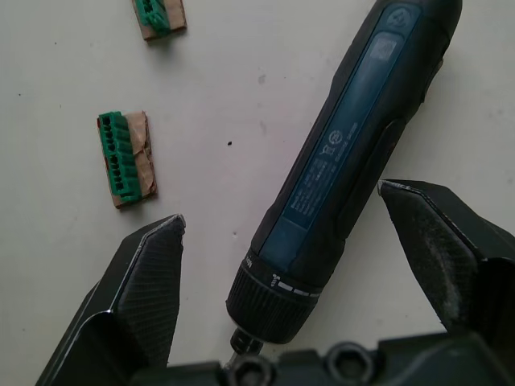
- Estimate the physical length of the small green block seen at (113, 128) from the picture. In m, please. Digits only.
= 0.045
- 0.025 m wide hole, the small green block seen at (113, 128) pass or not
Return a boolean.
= true
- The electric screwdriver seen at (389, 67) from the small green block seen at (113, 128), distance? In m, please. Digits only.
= 0.125
